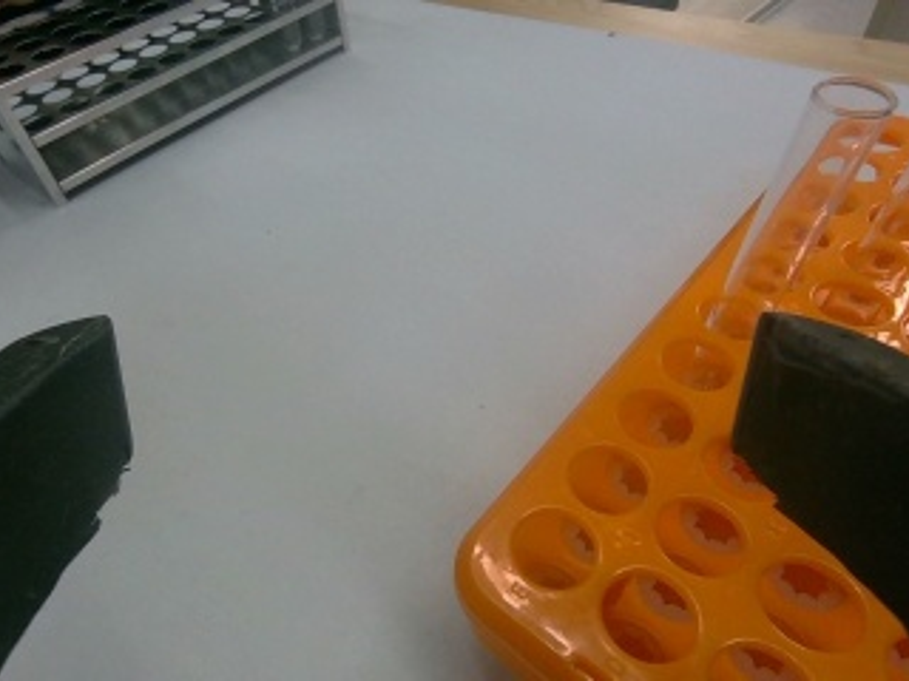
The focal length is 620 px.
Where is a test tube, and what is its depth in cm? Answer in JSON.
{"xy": [853, 103], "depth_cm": 12.3}
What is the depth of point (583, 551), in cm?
13.8
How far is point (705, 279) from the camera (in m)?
0.19
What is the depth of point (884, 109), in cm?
12.0
